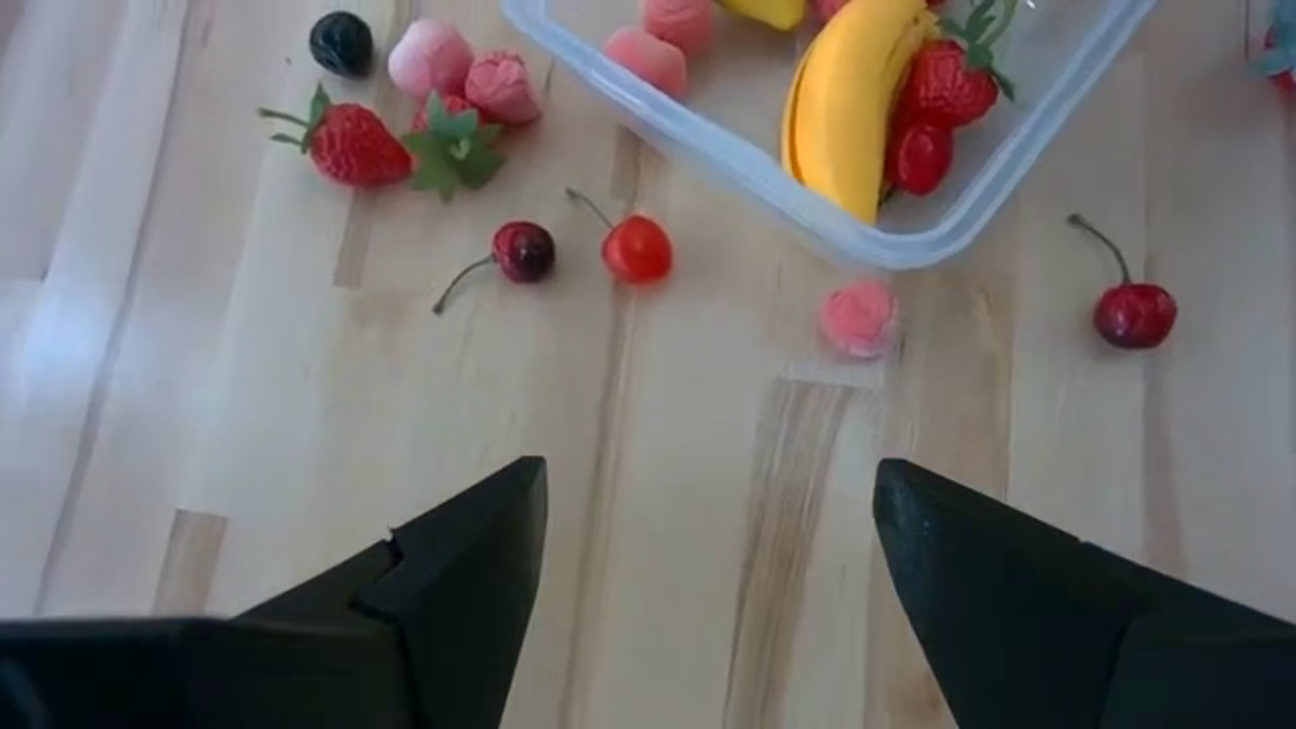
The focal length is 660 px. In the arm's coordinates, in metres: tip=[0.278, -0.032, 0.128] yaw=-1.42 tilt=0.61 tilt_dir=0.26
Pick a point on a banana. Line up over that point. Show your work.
Banana: pixel (853, 69)
Going straight down, the gripper lands at: (712, 514)
Offset right in the picture ≈ 0.052 m
Offset up in the picture ≈ 0.146 m
Picture right, in the arm's axes = (cos(yaw), sin(yaw)) = (cos(-1.42), sin(-1.42)) = (0.150, -0.989)
Picture up, in the arm's axes = (-sin(yaw), cos(yaw)) = (0.989, 0.150)
Move = offset right × picture right + offset up × picture up = 0.052 × (0.150, -0.989) + 0.146 × (0.989, 0.150) = (0.152, -0.030) m
New position = tip + move = (0.278, -0.032) + (0.152, -0.030) = (0.430, -0.062) m
Length of the move = √(0.152² + (-0.030)²) = 0.155 m
Lined up before the move (within 0.02 m)? 0.155 ≥ 0.02, so no
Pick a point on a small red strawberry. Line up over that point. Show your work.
Small red strawberry: pixel (361, 158)
Going straight down, the gripper lands at: (712, 514)
Offset right in the picture ≈ -0.131 m
Offset up in the picture ≈ 0.134 m
Picture right, in the arm's axes = (cos(yaw), sin(yaw)) = (cos(-1.42), sin(-1.42)) = (0.150, -0.989)
Picture up, in the arm's axes = (-sin(yaw), cos(yaw)) = (0.989, 0.150)
Move = offset right × picture right + offset up × picture up = -0.131 × (0.150, -0.989) + 0.134 × (0.989, 0.150) = (0.113, 0.150) m
New position = tip + move = (0.278, -0.032) + (0.113, 0.150) = (0.391, 0.118) m
Length of the move = √(0.113² + 0.150²) = 0.188 m
Lined up before the move (within 0.02 m)? 0.188 ≥ 0.02, so no
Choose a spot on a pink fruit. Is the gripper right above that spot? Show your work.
Pink fruit: pixel (640, 51)
Going straight down, the gripper lands at: (712, 514)
Offset right in the picture ≈ -0.021 m
Offset up in the picture ≈ 0.165 m
Picture right, in the arm's axes = (cos(yaw), sin(yaw)) = (cos(-1.42), sin(-1.42)) = (0.150, -0.989)
Picture up, in the arm's axes = (-sin(yaw), cos(yaw)) = (0.989, 0.150)
Move = offset right × picture right + offset up × picture up = -0.021 × (0.150, -0.989) + 0.165 × (0.989, 0.150) = (0.160, 0.046) m
New position = tip + move = (0.278, -0.032) + (0.160, 0.046) = (0.438, 0.014) m
Length of the move = √(0.160² + 0.046²) = 0.166 m
Lined up (within 0.02 m)? 0.166 ≥ 0.02, so no
